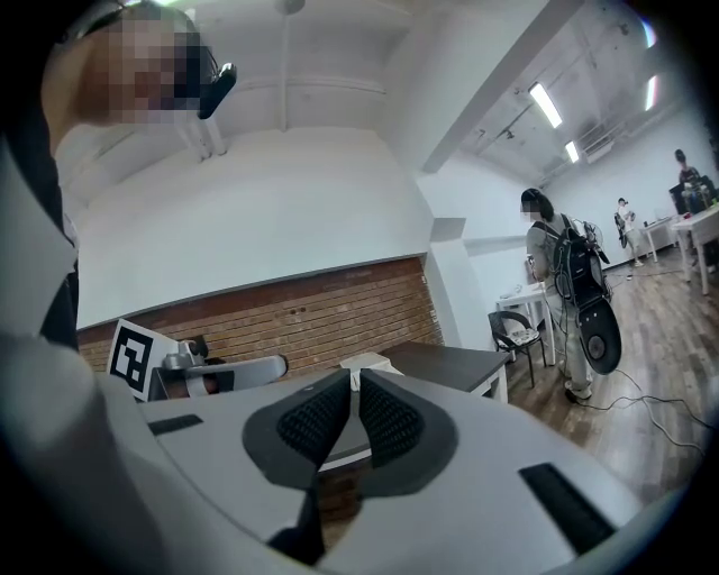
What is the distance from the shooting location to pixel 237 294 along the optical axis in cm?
108.5

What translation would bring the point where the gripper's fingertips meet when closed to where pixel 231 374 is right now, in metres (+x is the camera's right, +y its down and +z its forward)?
(-0.109, 0.030, 0.019)

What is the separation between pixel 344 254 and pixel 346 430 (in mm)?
1025

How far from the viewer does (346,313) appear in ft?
4.097

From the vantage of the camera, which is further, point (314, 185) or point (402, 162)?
point (402, 162)

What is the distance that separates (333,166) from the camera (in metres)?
1.367

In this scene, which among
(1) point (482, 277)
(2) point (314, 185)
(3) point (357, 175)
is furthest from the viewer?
(1) point (482, 277)

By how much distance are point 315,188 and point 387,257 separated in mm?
827

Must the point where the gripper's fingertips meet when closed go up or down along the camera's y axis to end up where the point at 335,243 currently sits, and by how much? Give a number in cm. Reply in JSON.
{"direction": "up", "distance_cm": 36.2}

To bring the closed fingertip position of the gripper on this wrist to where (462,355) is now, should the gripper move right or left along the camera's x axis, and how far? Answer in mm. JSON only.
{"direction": "right", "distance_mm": 523}

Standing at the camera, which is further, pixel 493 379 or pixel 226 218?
pixel 226 218

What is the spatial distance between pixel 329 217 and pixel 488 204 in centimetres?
223.3

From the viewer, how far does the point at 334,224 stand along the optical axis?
48.56 inches

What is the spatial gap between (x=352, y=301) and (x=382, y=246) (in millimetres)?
485

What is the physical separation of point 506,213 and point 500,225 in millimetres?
433

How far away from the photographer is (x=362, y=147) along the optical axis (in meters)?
1.525

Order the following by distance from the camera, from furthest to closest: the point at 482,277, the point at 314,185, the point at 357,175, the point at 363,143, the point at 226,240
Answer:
the point at 482,277 → the point at 363,143 → the point at 357,175 → the point at 314,185 → the point at 226,240

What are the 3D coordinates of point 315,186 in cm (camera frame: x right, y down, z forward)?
(-34.9, -82.2, 127.2)

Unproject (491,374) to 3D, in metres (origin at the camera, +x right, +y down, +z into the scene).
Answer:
(0.496, 0.328, 0.488)

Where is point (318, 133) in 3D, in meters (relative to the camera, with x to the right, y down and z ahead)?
(-0.420, -1.661, 1.450)

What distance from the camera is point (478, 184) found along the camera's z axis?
6.440 feet

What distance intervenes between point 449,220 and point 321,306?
1252 mm

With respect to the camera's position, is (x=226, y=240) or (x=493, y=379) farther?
(x=226, y=240)

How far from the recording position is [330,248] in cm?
118.3

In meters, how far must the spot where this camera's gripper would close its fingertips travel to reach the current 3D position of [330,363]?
1.163

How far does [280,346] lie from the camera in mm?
1087

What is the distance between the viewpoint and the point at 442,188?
1.330m
